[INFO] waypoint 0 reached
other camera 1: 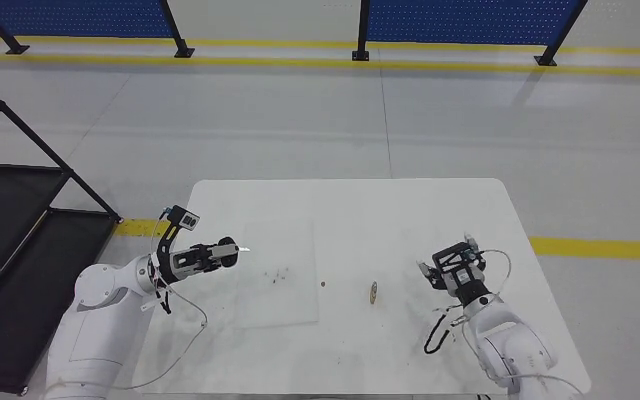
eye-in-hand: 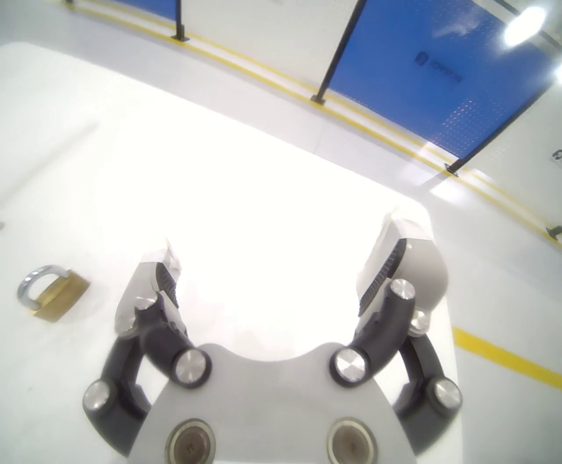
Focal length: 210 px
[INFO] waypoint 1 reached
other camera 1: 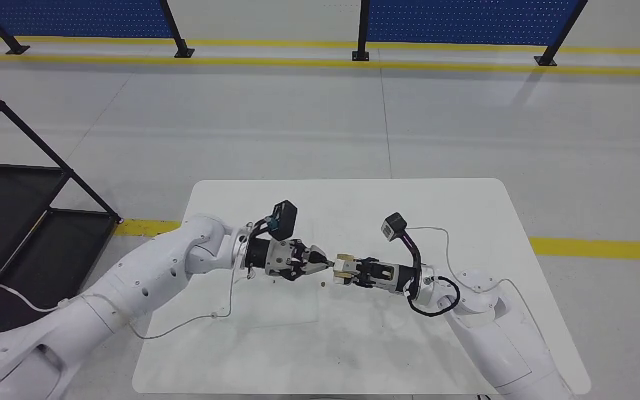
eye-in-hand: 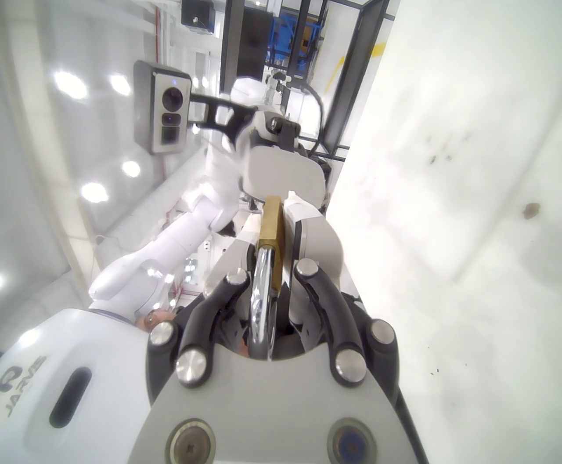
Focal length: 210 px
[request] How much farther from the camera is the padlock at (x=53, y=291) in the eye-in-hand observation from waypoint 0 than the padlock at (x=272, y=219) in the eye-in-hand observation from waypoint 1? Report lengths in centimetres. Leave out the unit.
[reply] 6.7
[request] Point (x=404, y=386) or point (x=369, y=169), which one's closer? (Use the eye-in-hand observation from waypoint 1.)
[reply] point (x=404, y=386)
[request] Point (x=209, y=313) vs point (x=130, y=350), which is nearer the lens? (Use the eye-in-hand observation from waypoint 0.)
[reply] point (x=130, y=350)
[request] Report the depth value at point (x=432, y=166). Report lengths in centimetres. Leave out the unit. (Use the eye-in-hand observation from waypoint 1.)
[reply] 26.3
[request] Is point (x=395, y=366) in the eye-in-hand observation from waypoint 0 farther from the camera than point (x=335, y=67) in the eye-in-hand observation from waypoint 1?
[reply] No.
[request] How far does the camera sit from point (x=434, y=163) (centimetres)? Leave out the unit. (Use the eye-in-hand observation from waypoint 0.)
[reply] 201.2
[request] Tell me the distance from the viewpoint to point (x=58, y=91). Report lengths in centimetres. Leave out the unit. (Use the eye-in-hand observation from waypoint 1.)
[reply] 257.7
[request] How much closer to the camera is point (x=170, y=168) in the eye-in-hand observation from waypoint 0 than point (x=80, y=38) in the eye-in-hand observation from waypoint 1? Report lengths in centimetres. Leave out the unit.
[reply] 232.3
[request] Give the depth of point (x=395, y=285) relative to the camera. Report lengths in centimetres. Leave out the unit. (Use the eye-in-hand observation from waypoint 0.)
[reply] 7.8
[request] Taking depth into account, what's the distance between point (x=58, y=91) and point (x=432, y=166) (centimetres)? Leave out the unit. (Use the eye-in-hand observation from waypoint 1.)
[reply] 429.3
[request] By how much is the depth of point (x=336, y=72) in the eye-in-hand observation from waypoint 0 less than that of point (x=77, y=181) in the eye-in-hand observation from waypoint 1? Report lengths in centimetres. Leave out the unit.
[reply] 137.9
